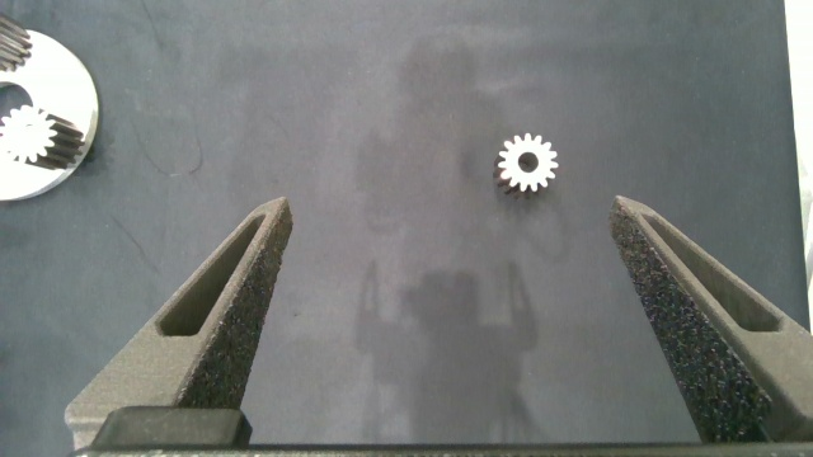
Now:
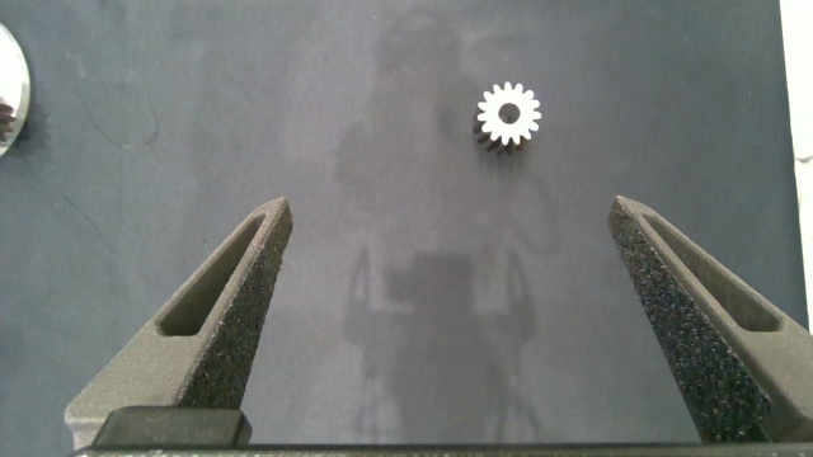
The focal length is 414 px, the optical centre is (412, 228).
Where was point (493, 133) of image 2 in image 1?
[512, 180]
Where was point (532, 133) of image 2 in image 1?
[549, 181]
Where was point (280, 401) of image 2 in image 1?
[299, 422]
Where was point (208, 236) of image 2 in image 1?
hidden
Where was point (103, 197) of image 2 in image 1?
[149, 221]
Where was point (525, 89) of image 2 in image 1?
[544, 140]
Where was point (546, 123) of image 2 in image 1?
[563, 170]
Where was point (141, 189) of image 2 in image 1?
[183, 215]
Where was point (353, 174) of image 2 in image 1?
[379, 210]
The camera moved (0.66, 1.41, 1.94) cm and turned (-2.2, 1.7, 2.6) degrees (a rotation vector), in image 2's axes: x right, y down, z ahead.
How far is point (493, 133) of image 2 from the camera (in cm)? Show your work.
Same point in image 1: (512, 180)
Lens distortion: small
Without the rotation = (512, 180) rotated by (2.2, -1.7, -2.6) degrees = (497, 160)
Disparity in y = 160 - 133 = 27 px
Pixels from centre = 160 - 228 = -68 px
Depth = (focal length * move down - pixels from centre * move ahead) / disparity = (414 * 1.41 - (-68) * 1.94) / 27 = (583.74 - (-131.92)) / 27 = 715.66 / 27 = 26.5 cm
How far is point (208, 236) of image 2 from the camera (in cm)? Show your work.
Same point in image 1: hidden, so can't triangulate
Depth: about 29.2 cm
